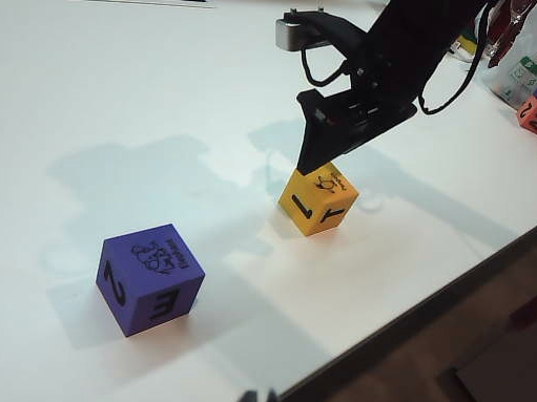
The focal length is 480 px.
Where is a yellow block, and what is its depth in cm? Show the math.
Position in the image: (315, 199)
Edge pixels: (292, 218), (342, 174)
Size in the image = √((342 - 292)² + (218 - 174)²) = 67 px
True size ≈ 6.7 cm
Distance from the camera = focal length · true size / size in the image = 480 · 6.7 / 67 = 48.0 cm
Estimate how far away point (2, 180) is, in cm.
38.0
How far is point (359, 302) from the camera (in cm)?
44.7
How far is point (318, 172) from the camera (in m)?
0.474
